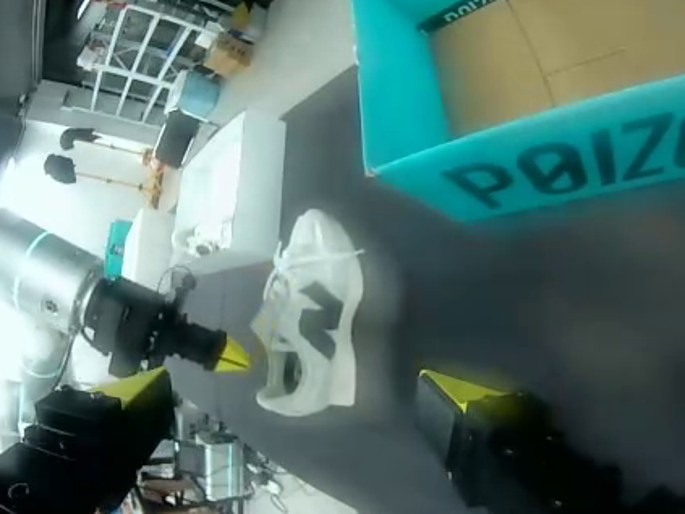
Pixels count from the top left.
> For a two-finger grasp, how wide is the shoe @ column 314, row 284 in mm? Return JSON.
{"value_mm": 122}
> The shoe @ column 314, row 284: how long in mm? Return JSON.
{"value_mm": 276}
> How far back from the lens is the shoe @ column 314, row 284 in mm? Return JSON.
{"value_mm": 445}
